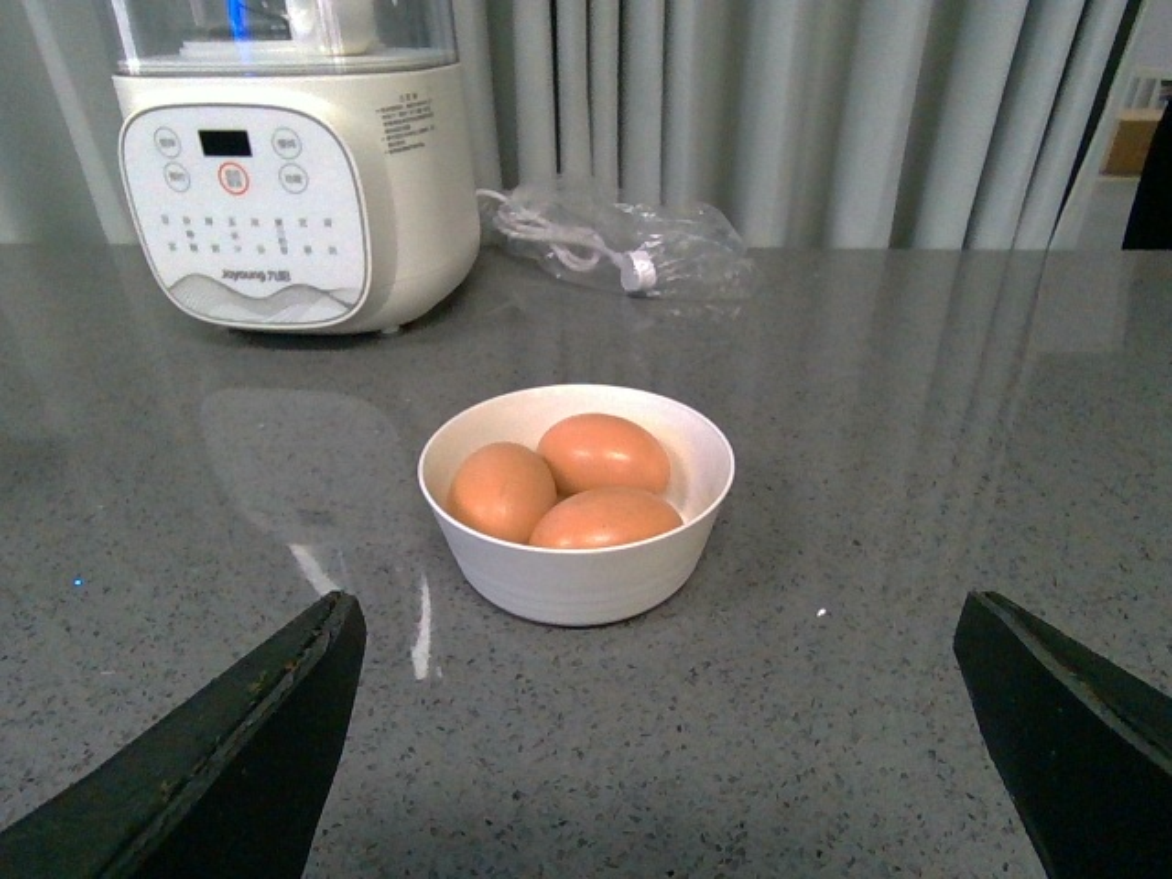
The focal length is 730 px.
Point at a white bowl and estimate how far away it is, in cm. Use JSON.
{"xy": [563, 586], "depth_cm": 24.2}
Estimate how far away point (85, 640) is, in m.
0.26
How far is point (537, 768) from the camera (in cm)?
21.6
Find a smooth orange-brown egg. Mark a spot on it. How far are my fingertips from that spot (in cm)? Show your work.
Where the fingertips would meet: at (645, 612), depth ≈ 10.0 cm
Smooth orange-brown egg: at (592, 449), depth ≈ 29.9 cm
Forward = object depth - fingertip depth = 29.9 - 10.0 = 19.9 cm
Right of the fingertips ≈ -0.6 cm
Down from the fingertips ≈ -2.2 cm
Total distance = √(forward² + right² + down²) = √(19.9² + (-0.6)² + (-2.2)²) = 20.0 cm
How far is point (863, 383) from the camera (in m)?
0.44
